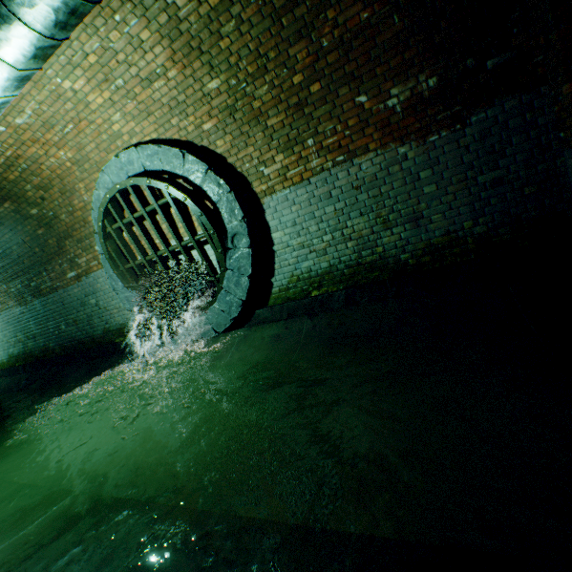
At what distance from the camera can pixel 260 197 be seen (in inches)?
183

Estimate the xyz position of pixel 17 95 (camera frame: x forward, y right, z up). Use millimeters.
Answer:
(3142, -2826, 2002)

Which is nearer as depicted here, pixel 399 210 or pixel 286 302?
pixel 399 210

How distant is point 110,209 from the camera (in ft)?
17.1

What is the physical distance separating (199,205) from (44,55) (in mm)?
2218

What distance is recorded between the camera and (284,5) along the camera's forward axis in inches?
132

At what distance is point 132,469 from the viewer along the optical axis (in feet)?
9.69

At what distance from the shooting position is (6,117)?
4474mm

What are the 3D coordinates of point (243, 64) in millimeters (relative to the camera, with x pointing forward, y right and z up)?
(3840, -535, 2810)

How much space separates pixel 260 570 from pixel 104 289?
661 cm

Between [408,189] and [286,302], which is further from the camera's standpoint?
[286,302]

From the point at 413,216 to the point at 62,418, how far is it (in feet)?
21.0

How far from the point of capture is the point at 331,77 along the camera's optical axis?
12.3ft

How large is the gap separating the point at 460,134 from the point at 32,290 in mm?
9738

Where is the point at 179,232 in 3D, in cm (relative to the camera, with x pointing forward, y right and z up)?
(504, -178, 89)

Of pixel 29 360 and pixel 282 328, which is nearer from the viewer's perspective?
pixel 282 328

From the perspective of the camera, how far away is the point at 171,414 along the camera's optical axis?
389cm

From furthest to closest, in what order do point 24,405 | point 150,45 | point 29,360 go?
1. point 29,360
2. point 24,405
3. point 150,45

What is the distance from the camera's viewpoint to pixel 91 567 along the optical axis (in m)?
1.77

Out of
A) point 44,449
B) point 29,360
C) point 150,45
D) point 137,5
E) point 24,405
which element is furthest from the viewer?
point 29,360

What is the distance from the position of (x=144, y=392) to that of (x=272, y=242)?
3.06 m

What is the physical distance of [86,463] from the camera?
11.0 feet

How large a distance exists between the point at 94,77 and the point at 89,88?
203 mm
